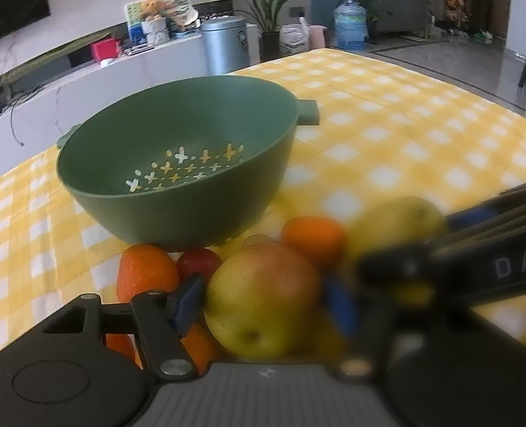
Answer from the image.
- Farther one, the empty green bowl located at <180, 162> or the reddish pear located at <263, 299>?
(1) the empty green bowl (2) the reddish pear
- (1)
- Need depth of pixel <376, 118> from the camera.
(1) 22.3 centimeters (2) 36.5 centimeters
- (2)
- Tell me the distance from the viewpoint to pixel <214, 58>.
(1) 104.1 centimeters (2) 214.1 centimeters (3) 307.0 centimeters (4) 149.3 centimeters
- (4)
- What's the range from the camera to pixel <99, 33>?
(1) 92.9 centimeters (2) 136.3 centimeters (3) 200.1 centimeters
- (2)
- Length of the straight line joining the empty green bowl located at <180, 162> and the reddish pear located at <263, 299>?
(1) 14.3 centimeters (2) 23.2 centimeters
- (2)
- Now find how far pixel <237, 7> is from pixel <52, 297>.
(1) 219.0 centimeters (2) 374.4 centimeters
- (1)
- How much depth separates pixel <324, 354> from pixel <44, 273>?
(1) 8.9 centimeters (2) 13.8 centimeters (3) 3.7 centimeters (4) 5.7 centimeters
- (4)
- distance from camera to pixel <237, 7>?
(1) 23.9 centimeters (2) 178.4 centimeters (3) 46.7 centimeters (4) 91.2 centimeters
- (2)
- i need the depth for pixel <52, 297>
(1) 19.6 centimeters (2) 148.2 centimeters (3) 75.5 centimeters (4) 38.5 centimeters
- (1)
